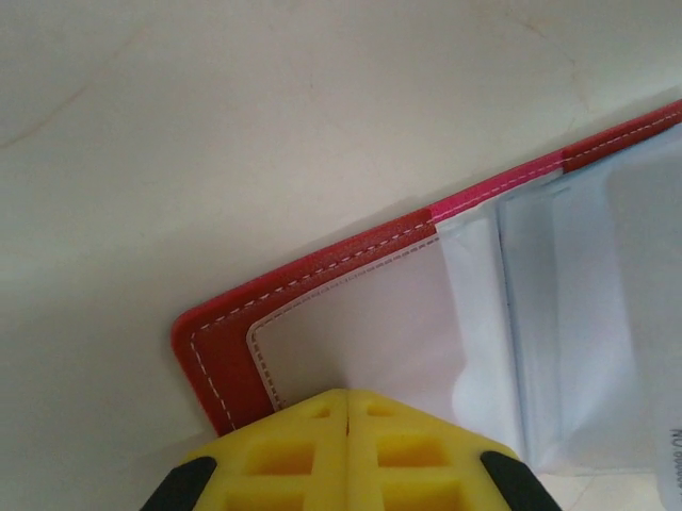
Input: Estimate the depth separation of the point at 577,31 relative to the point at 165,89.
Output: 3.5 centimeters
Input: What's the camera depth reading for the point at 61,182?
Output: 6.4 centimeters
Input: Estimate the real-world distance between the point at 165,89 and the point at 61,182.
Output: 2.2 centimeters
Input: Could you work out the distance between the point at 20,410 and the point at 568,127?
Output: 13.4 centimeters
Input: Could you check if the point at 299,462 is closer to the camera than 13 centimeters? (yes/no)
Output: Yes
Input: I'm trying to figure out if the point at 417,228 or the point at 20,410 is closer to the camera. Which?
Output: The point at 20,410
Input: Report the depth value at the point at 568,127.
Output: 10.9 centimeters
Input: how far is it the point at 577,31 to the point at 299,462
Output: 11.6 centimeters
